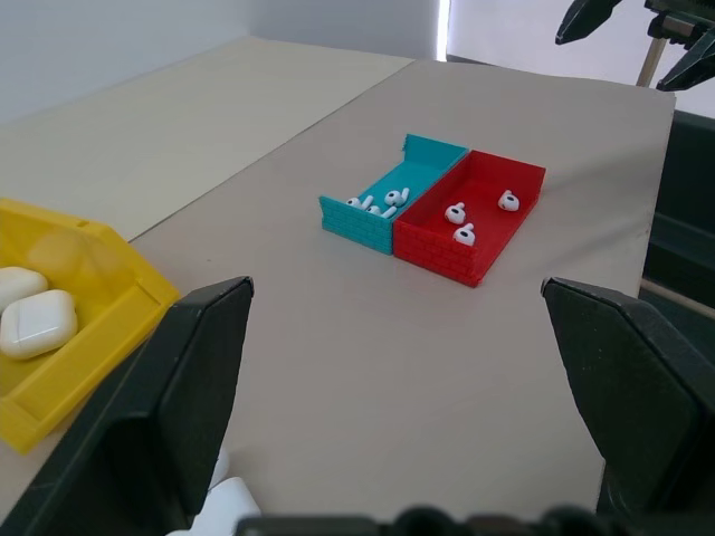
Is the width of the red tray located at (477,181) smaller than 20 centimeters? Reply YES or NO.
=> YES
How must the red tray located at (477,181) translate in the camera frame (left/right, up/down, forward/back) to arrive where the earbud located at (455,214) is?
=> Left 3.2 centimeters, down 3.8 centimeters, back 4.8 centimeters
